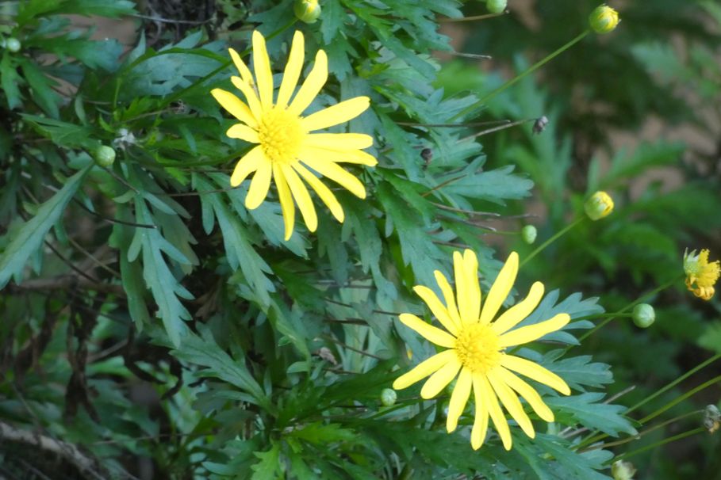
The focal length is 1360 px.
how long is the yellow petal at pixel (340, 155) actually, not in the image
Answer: It's 19 millimeters long.
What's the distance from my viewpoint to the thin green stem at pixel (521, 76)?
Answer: Its depth is about 383 millimeters.
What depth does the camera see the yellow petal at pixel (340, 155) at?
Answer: Its depth is about 344 millimeters.
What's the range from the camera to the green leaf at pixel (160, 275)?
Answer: Looks like 363 millimeters.
